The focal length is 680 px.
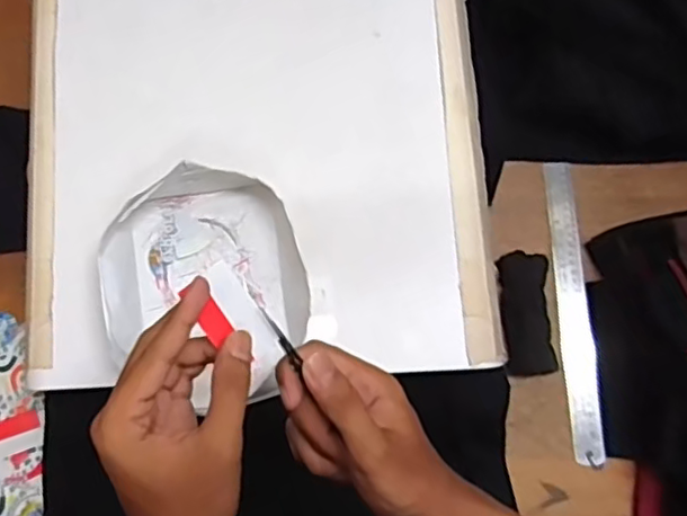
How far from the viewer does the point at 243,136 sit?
613 millimetres

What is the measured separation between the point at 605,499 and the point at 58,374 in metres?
0.55

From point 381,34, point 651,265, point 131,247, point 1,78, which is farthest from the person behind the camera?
point 1,78

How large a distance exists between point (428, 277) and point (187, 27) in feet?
1.04

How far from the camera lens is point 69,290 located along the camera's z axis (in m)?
0.56

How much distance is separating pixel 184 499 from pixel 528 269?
19.48 inches

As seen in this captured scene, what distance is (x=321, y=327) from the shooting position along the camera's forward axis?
1.870 ft

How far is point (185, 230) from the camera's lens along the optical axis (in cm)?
57.7

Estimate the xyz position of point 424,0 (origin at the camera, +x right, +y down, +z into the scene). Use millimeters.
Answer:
(71, -235, 638)

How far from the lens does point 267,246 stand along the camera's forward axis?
0.58 meters

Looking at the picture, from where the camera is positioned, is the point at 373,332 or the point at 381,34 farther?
the point at 381,34

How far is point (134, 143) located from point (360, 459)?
0.37 meters

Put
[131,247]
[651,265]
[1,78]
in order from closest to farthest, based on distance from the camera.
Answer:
[131,247], [651,265], [1,78]

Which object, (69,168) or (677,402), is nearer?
(69,168)

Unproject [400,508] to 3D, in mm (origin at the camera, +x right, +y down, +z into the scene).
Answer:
(30, 139, 387)

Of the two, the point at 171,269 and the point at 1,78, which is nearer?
the point at 171,269

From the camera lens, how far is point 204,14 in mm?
626

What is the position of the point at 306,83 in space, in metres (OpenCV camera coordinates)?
(-0.035, -0.159, 0.623)

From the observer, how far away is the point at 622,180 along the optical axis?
797mm

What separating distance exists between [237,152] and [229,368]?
0.29 meters

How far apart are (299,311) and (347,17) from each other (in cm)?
27.7

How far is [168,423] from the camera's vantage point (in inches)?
15.13

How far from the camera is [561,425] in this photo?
73.4 centimetres
